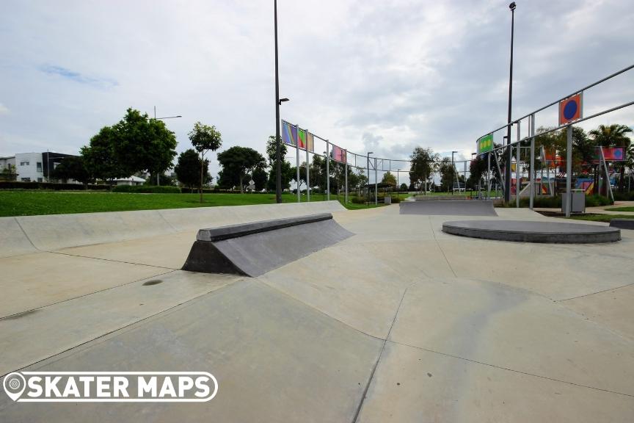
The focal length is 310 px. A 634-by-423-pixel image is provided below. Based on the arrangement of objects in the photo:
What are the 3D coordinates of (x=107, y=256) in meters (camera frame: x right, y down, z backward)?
(-3.32, 0.71, -4.94)

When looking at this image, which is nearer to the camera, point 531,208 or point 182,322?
point 182,322

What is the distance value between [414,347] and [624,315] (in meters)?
2.77

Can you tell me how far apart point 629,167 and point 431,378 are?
65832 millimetres

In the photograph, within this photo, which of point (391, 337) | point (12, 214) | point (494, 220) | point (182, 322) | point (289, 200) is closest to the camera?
point (182, 322)

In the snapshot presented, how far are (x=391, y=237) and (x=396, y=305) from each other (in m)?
3.87

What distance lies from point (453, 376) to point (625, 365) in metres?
1.58

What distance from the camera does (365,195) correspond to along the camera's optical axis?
1421 inches

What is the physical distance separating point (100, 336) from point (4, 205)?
8254 millimetres

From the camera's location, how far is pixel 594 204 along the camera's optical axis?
2106 cm

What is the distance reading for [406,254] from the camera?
598 cm

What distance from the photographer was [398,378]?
93.7 inches

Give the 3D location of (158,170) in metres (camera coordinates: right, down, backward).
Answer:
(-16.69, -4.28, -32.75)

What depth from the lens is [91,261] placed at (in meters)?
4.61

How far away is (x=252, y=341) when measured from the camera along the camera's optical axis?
2.38 m

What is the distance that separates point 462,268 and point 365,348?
3.35 m

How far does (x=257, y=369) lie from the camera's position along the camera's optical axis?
2.10m

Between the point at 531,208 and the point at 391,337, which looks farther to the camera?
the point at 531,208

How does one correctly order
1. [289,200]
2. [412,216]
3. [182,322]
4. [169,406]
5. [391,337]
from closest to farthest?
[169,406] < [182,322] < [391,337] < [412,216] < [289,200]

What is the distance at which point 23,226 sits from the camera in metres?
5.80

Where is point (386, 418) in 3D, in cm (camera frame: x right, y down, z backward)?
(44, 131, -196)

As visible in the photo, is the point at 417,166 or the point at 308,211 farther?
the point at 417,166

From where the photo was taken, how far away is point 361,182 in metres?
64.4
